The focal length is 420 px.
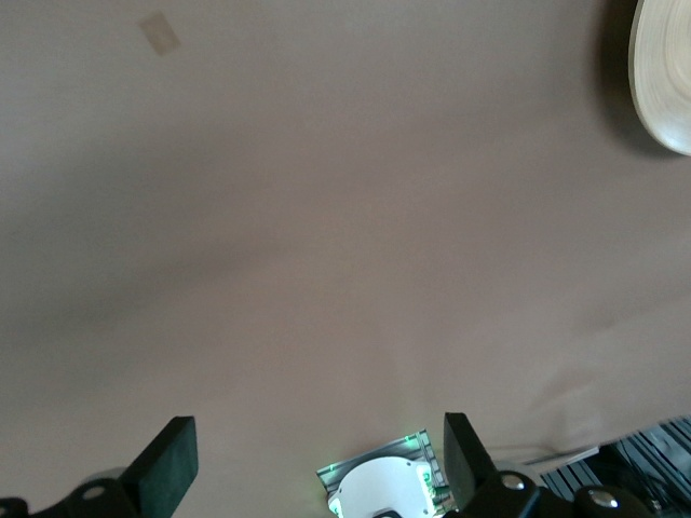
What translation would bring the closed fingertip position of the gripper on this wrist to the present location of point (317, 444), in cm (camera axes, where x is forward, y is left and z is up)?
(48.4, 3.8, -21.8)

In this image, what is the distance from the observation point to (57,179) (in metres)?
0.406

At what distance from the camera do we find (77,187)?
1.354ft

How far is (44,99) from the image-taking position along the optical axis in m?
0.375

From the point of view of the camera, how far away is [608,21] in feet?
1.437

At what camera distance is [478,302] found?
1.903ft

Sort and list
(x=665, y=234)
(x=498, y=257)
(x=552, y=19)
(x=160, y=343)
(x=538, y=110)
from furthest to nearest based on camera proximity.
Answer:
(x=665, y=234)
(x=498, y=257)
(x=160, y=343)
(x=538, y=110)
(x=552, y=19)

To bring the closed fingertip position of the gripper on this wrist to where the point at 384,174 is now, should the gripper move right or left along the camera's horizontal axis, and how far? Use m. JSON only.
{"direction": "right", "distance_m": 0.051}

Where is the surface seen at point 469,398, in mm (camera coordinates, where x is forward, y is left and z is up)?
(667, -192, -216)

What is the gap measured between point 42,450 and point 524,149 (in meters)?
0.725

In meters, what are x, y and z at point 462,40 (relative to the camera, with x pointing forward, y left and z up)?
(0.420, -0.115, 0.226)

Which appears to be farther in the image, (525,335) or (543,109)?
(525,335)

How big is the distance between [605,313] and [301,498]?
0.574 metres

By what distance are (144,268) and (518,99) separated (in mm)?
456

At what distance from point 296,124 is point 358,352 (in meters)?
0.313

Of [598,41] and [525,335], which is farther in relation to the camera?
[525,335]

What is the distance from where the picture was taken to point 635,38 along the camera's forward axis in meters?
0.401

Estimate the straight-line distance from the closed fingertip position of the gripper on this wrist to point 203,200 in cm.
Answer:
33.9

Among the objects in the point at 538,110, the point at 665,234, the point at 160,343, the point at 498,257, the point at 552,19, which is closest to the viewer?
the point at 552,19

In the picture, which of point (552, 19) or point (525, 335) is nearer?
point (552, 19)

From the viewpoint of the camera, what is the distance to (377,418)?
0.646 metres

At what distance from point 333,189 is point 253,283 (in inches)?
5.79

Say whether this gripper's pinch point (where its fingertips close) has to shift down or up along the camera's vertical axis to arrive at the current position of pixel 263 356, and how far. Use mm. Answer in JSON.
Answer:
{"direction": "down", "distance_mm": 60}

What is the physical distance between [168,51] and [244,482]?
60.7 centimetres

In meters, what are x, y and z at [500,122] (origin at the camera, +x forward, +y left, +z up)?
(0.467, -0.170, 0.158)

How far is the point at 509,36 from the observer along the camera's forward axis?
426mm

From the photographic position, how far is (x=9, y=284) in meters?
0.443
